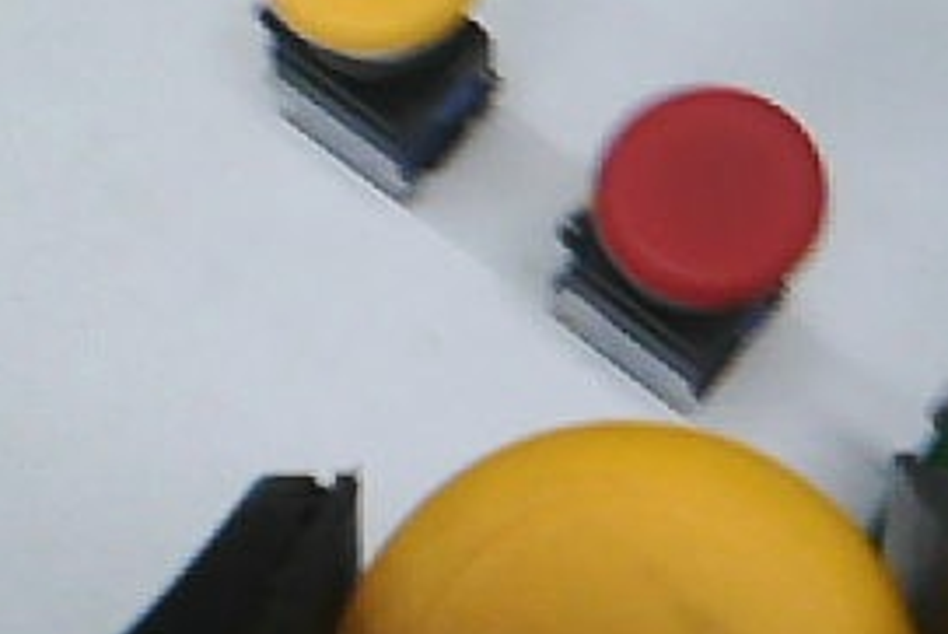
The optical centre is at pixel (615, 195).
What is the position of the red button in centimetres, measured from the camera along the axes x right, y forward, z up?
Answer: [1.5, 27.4, 0.2]
